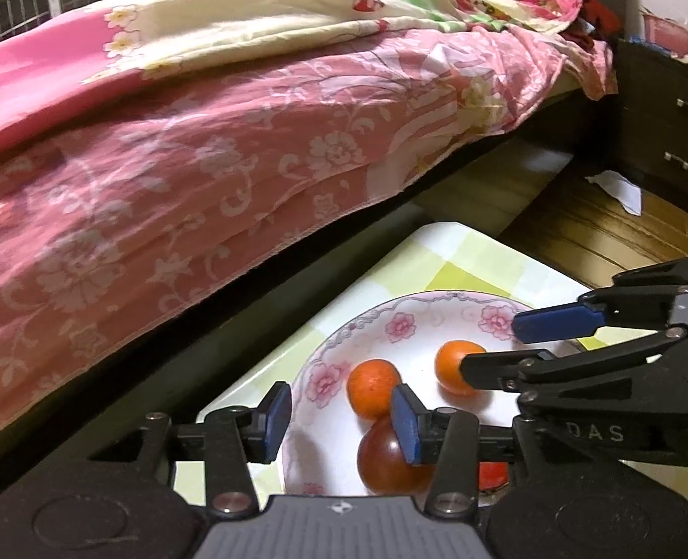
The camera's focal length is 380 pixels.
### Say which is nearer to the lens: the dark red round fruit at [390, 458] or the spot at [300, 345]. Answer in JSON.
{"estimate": "dark red round fruit at [390, 458]"}

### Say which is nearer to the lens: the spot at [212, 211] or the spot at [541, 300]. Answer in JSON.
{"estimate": "spot at [212, 211]"}

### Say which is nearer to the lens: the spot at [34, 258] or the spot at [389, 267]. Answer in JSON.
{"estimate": "spot at [34, 258]"}

